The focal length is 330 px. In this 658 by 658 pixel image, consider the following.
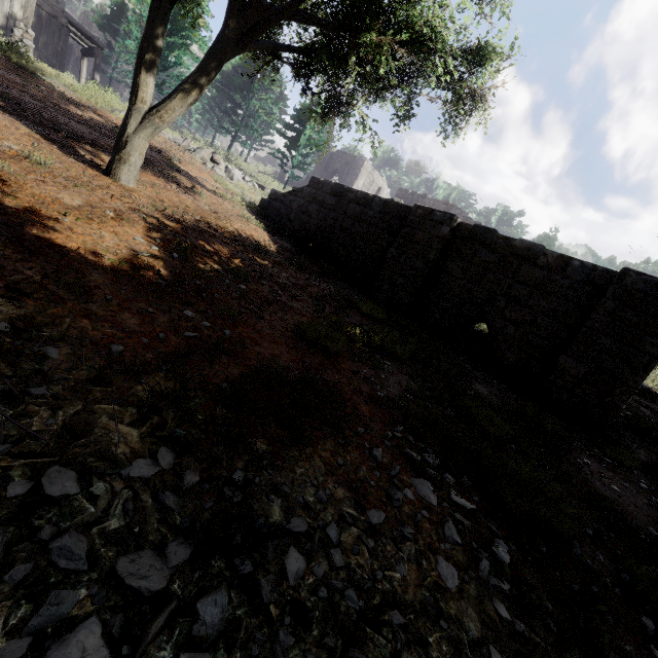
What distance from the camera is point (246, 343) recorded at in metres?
3.96

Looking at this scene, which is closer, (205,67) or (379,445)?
(379,445)

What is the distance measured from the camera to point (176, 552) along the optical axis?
1.69 m

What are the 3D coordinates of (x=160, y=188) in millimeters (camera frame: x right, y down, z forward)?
(-3898, -3254, 7629)

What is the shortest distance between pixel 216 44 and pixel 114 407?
719cm

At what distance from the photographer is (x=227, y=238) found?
7355mm

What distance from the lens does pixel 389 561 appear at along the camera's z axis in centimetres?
222

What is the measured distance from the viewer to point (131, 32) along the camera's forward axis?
31172 millimetres

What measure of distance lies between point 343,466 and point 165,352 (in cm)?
186

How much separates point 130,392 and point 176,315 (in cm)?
141

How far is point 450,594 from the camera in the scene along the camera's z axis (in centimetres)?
221

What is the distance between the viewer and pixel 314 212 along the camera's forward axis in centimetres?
1196

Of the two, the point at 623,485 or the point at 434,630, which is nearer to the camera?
the point at 434,630

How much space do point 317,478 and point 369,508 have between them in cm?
46

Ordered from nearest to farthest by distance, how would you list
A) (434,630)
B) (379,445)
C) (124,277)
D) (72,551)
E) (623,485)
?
(72,551) → (434,630) → (379,445) → (124,277) → (623,485)

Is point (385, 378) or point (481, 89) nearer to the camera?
point (385, 378)

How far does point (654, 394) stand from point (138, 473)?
14111 mm

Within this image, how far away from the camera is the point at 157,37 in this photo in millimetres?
5992

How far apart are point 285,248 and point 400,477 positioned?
8311 mm

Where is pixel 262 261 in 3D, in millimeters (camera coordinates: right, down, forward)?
(-1513, -1537, 7508)

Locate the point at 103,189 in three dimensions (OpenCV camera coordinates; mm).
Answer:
(-3791, -2340, 5527)

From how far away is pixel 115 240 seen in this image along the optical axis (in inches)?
170

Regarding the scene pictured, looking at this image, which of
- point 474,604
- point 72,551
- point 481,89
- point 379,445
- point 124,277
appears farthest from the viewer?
point 481,89
